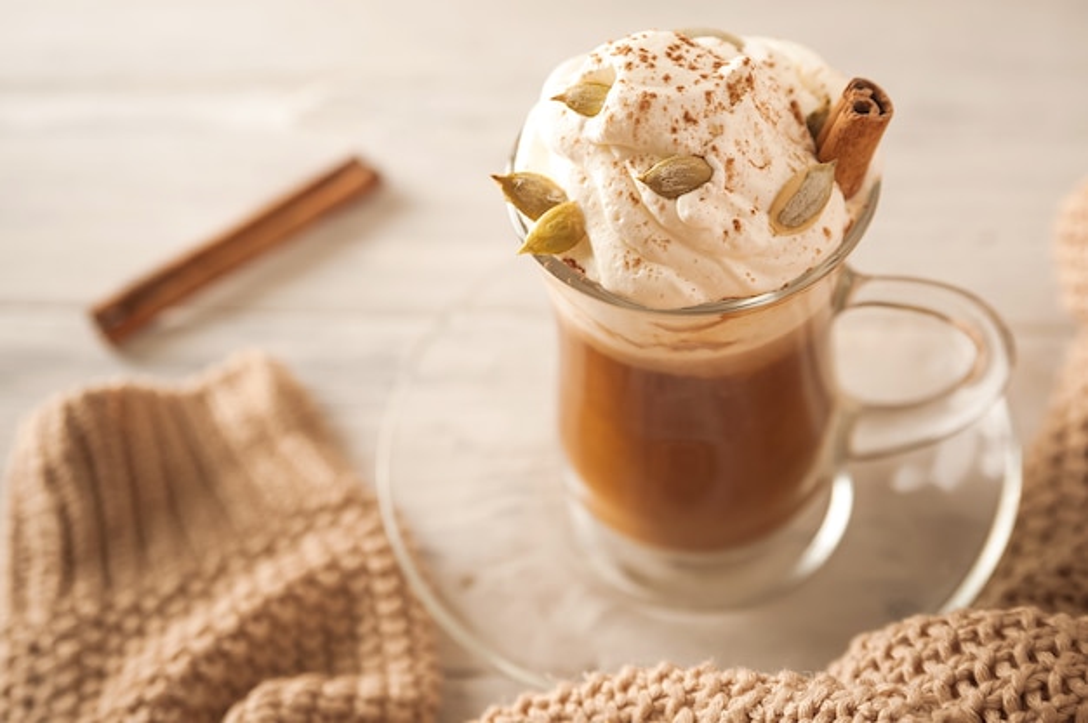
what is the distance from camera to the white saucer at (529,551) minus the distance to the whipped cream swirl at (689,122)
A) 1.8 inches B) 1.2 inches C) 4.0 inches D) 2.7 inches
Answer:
C) 4.0 inches
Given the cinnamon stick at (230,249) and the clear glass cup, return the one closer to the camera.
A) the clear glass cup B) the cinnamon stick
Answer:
A) the clear glass cup
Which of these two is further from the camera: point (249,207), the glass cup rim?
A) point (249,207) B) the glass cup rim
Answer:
A) point (249,207)
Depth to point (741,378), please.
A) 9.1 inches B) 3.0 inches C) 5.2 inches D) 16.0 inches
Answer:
D) 16.0 inches
